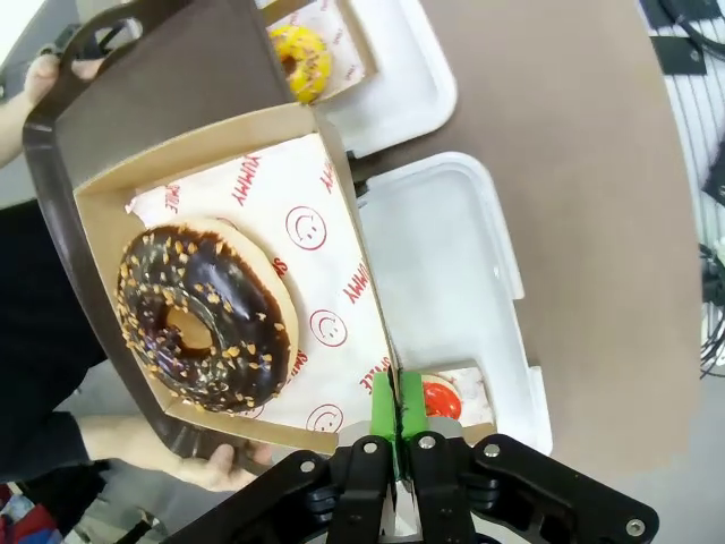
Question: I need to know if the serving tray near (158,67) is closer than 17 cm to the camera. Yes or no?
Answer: No

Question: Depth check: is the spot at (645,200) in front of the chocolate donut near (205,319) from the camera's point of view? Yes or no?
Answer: No

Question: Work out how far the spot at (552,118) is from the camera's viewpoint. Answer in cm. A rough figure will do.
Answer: Looks like 38 cm.

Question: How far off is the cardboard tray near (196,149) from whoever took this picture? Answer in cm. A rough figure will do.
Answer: Depth: 14 cm.

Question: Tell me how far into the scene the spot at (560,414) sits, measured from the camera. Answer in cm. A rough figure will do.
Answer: 52 cm from the camera.

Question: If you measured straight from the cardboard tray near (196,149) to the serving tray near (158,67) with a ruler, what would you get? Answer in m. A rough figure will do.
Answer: Estimated: 0.17 m.

